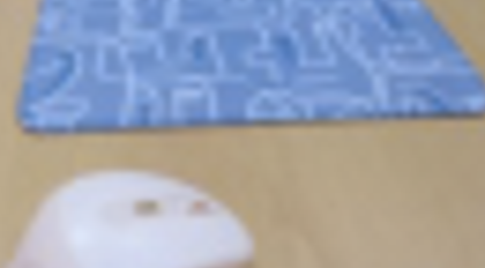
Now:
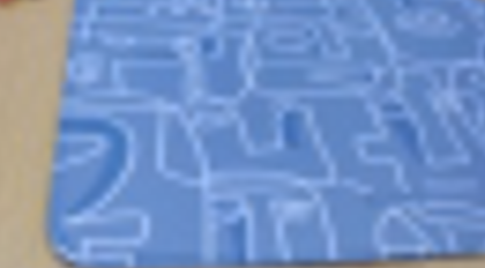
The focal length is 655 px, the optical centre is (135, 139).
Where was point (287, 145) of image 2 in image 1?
[192, 57]
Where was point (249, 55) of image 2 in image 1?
[173, 4]
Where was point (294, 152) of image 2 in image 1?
[197, 61]
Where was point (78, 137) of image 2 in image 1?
[42, 58]
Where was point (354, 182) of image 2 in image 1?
[239, 77]
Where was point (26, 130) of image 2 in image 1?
[7, 59]
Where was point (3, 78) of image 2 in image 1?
out of view
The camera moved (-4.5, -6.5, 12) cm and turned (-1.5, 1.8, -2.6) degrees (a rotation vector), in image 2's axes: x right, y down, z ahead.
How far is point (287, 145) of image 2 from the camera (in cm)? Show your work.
In image 1: (192, 57)
Lens distortion: small
Without the rotation = (192, 57) rotated by (1.5, -1.8, 2.6) degrees = (176, 42)
Disparity in x = 176 − 287 = -111 px
Pixels from centre = 176 − 135 = 41 px
Depth = (focal length × move right − pixels from centre × move ahead) / disparity = (655 × (-4.5) − 41 × 12) / (-111) = (-2947.5 − 492) / (-111) = -3439.5 / (-111) = 31.0 cm
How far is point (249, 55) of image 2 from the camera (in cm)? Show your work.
In image 1: (173, 4)
Lens distortion: small
Without the rotation = (173, 4) rotated by (1.5, -1.8, 2.6) degrees = (159, -12)
Disparity in x = 159 − 249 = -90 px
Pixels from centre = 159 − 135 = 24 px
Depth = (focal length × move right − pixels from centre × move ahead) / disparity = (655 × (-4.5) − 24 × 12) / (-90) = (-2947.5 − 288) / (-90) = -3235.5 / (-90) = 36.0 cm
